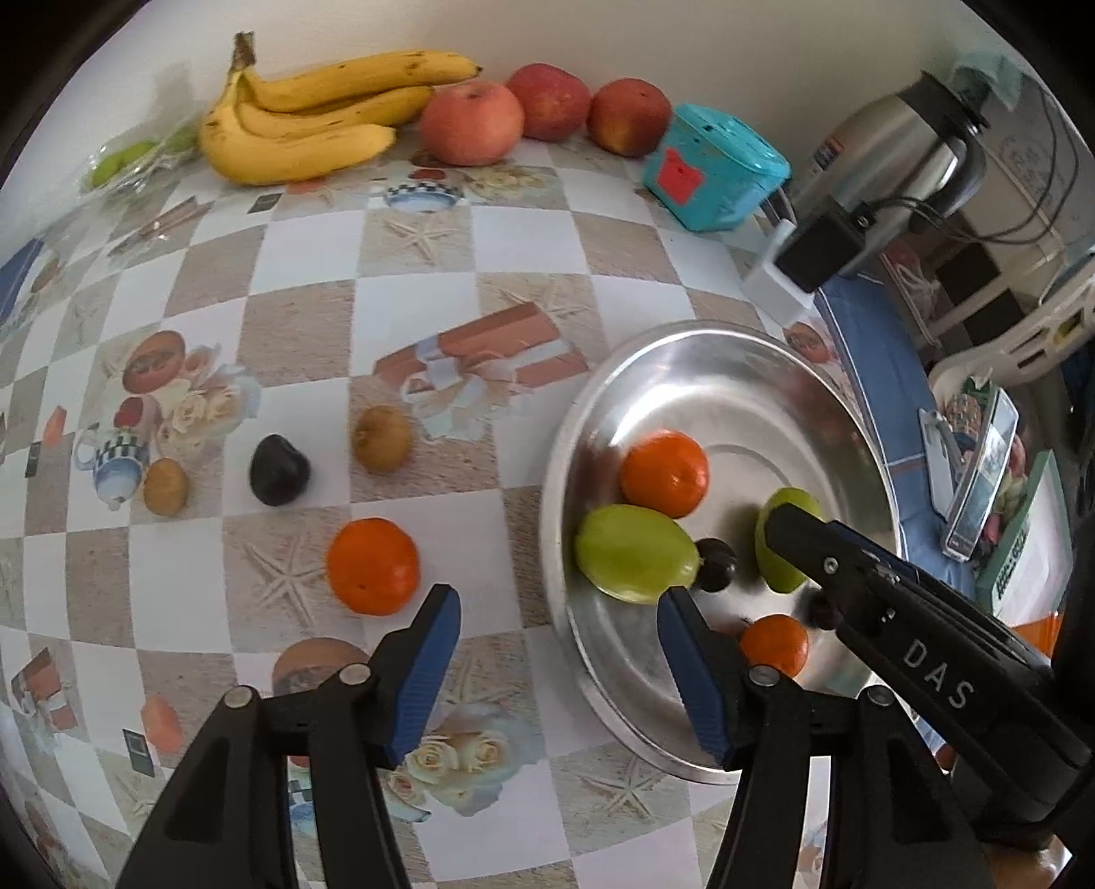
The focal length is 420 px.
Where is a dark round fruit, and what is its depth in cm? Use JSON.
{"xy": [716, 572], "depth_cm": 17.5}
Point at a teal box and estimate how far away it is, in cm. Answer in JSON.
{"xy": [712, 171], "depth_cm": 21.4}
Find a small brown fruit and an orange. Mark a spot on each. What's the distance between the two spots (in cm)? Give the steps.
Small brown fruit: at (382, 433), depth: about 15.2 cm
Orange: at (663, 473), depth: about 16.9 cm
Offset across the image: about 11.2 cm
Depth offset = 16.9 - 15.2 = 1.7 cm
Distance = sqrt(offset across the image^2 + depth offset^2) = sqrt(11.2^2 + 1.7^2) = 11.3 cm
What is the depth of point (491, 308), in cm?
20.3
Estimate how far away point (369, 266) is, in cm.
19.2
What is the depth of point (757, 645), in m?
0.174
